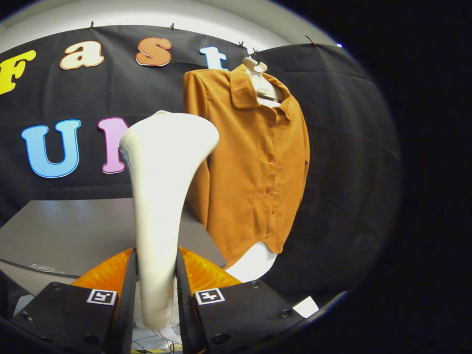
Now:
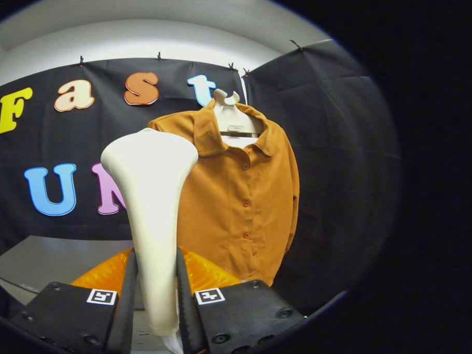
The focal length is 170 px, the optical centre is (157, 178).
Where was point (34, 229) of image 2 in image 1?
[30, 195]
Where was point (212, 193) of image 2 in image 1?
[244, 144]
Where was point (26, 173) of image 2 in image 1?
[23, 133]
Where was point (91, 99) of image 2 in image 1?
[101, 58]
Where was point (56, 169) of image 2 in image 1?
[58, 126]
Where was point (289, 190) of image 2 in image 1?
[302, 154]
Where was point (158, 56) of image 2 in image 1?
[172, 26]
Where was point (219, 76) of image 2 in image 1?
[229, 50]
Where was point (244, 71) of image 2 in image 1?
[252, 50]
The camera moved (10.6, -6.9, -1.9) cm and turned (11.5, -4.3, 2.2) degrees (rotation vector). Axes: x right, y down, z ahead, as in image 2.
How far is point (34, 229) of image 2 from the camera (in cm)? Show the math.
In image 1: (30, 195)
Lens distortion: too large to triangulate
Depth by eye ≈ 81.9 cm
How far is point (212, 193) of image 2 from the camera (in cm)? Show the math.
In image 1: (244, 144)
Lens distortion: too large to triangulate
Depth by eye ≈ 37.3 cm
